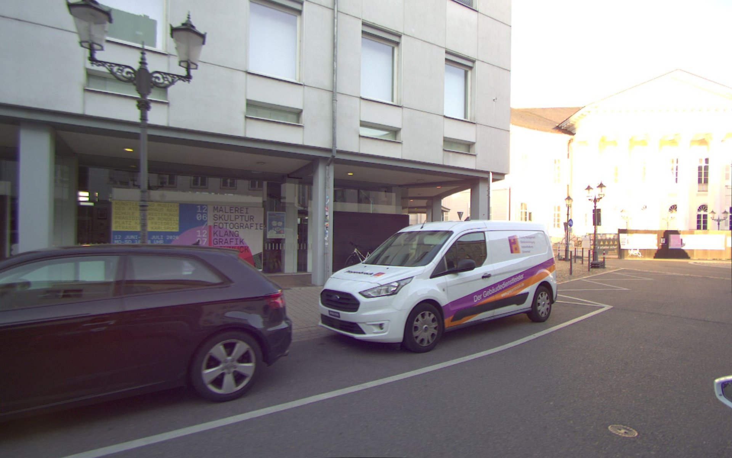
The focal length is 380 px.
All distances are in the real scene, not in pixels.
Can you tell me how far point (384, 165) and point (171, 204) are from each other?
6.54m

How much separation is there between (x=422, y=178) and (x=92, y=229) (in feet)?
44.3

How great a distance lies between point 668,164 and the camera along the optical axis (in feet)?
141

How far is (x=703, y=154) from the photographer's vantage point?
39450 millimetres

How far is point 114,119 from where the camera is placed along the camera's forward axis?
7.97 metres

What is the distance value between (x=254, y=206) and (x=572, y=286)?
10119mm

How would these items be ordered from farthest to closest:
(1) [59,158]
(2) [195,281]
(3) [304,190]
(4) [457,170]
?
(3) [304,190] → (4) [457,170] → (1) [59,158] → (2) [195,281]

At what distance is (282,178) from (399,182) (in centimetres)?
471

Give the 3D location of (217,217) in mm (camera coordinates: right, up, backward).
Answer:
(-4768, 430, -11798)

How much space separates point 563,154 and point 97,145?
1818 inches

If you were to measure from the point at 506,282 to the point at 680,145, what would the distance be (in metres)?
45.8

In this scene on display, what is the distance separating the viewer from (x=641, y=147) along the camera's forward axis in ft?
141

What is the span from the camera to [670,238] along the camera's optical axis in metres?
34.7

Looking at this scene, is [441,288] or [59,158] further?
[59,158]

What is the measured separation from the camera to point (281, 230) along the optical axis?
42.9 feet

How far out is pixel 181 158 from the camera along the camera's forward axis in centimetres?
1109

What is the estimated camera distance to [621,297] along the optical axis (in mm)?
9076

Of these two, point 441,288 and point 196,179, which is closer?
point 441,288

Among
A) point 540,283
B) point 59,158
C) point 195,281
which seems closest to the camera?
point 195,281

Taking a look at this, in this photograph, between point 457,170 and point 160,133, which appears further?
point 457,170

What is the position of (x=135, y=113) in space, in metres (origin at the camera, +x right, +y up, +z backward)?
(-3.09, 1.50, -4.98)

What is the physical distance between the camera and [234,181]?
1581cm

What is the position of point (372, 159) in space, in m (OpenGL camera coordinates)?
(0.11, 2.06, -11.22)
